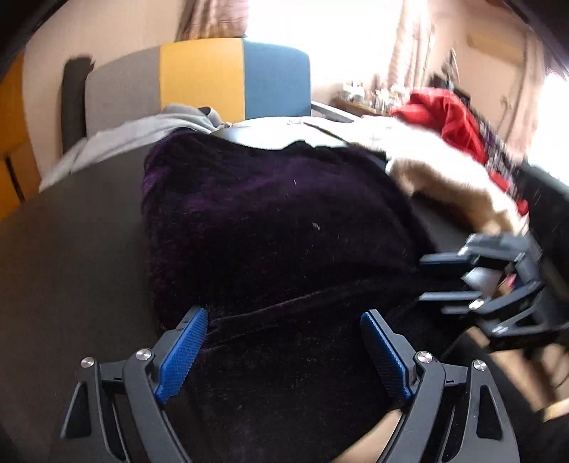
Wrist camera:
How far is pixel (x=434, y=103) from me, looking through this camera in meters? approx. 0.270 m
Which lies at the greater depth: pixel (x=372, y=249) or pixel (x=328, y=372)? pixel (x=372, y=249)
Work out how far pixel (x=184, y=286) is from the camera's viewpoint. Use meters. approx. 0.122 m
